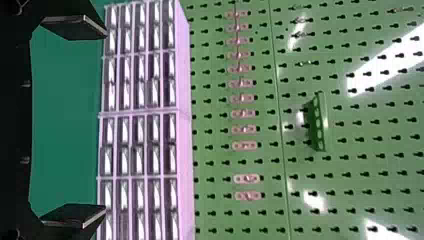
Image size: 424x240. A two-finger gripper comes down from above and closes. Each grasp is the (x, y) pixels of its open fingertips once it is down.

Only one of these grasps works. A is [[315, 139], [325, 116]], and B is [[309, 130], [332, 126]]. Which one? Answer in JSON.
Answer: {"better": "B", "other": "finger_hits_object"}

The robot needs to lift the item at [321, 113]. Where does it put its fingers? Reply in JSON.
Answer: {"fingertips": [[309, 127], [332, 124]]}

